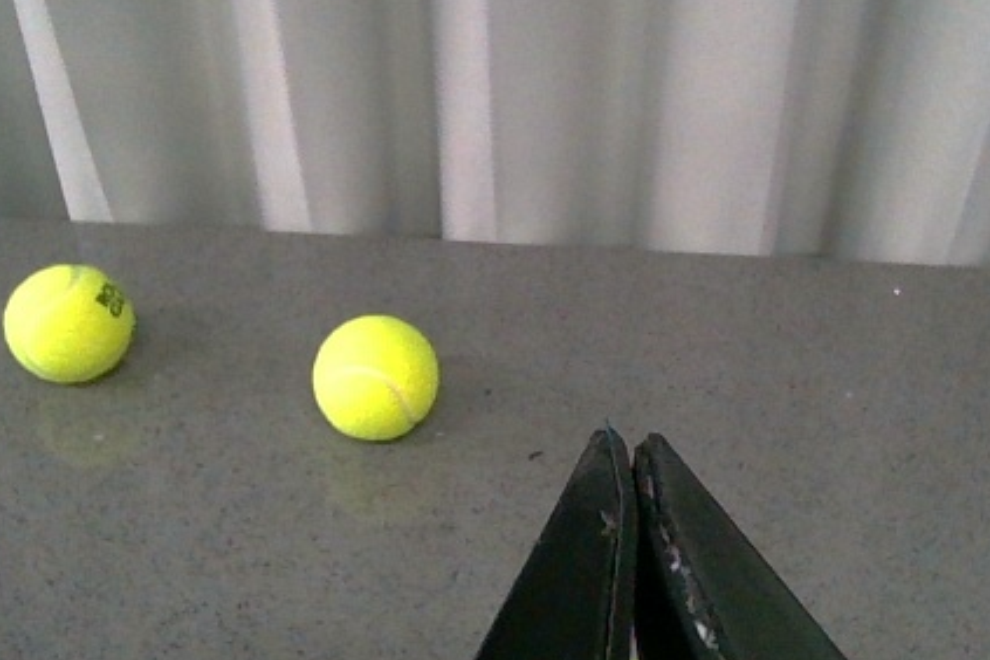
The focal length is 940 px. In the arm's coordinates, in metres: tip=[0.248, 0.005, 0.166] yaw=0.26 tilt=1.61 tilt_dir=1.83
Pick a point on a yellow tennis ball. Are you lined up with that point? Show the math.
Yellow tennis ball: pixel (377, 366)
Going straight down, the gripper lands: below the image
Gap right in the image: about -0.092 m
Gap up in the image: about 0.324 m
Image right, in the arm's axes = (cos(yaw), sin(yaw)) = (cos(0.26), sin(0.26)) = (0.966, 0.257)
Image up, in the arm's axes = (-sin(yaw), cos(yaw)) = (-0.257, 0.966)
Move = gap right * image right + gap up * image up = -0.092 * (0.966, 0.257) + 0.324 * (-0.257, 0.966) = (-0.172, 0.289) m
Goal = tip + move = (0.248, 0.005) + (-0.172, 0.289) = (0.076, 0.294) m
Distance to move = sqrt((-0.172)^2 + 0.289^2) = 0.336 m
Lined up (within 0.02 m)? 0.336 >= 0.02, so no
